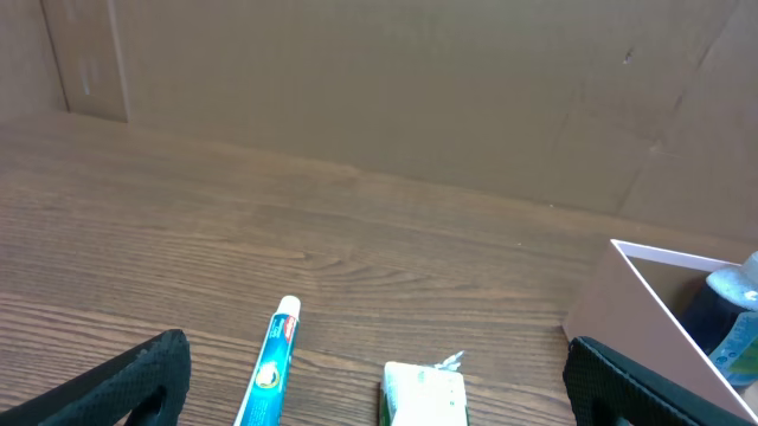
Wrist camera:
Projected onto the approach axis, the distance from the fingertips to the toothpaste tube located at (277, 344) comes to 13.4 cm.
With respect to the fingers, the toothpaste tube located at (277, 344) is located on the left.
